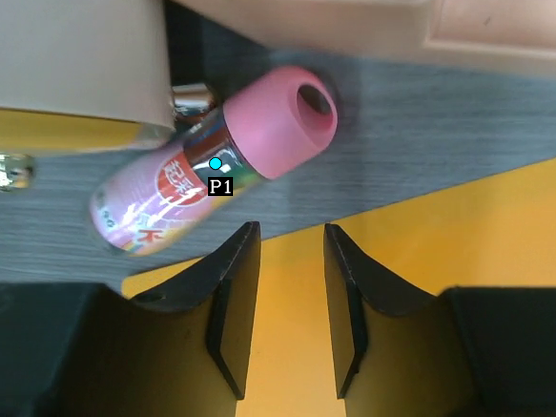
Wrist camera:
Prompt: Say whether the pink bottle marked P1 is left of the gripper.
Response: yes

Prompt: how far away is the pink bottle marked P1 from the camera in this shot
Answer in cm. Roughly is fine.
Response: ~17 cm

